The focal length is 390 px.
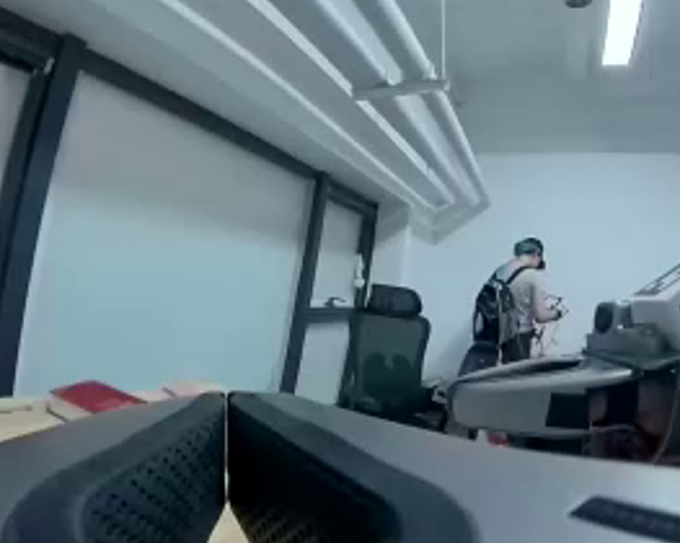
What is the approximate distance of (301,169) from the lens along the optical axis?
2308 mm

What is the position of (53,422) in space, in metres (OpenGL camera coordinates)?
(-0.608, -0.371, -0.705)

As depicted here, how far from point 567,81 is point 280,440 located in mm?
4748

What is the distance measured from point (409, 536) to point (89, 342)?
1534 mm

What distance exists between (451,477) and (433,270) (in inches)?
159.48

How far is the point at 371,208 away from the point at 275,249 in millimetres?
1230

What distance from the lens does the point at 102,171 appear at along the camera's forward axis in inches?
46.83

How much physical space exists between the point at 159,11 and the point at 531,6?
9.741 ft

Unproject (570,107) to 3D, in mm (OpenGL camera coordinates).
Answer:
(2400, 1529, -3677)

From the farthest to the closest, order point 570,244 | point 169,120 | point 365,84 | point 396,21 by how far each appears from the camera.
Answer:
point 570,244 > point 365,84 > point 169,120 > point 396,21

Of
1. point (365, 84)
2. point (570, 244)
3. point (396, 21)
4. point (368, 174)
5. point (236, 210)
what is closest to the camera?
point (396, 21)

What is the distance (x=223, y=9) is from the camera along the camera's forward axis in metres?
1.101

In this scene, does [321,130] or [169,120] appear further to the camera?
[321,130]

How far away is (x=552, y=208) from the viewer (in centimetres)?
371.0

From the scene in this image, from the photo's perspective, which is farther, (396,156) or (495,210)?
(495,210)

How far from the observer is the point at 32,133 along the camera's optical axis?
874mm

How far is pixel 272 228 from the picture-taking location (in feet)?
7.213

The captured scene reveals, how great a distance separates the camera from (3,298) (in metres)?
0.860

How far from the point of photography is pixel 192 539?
9.1 cm

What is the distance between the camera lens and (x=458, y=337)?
12.691ft

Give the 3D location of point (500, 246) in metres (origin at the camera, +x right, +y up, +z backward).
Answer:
(1.547, 0.205, -3.843)

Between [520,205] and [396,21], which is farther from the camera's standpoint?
[520,205]

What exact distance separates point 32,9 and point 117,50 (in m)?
0.321
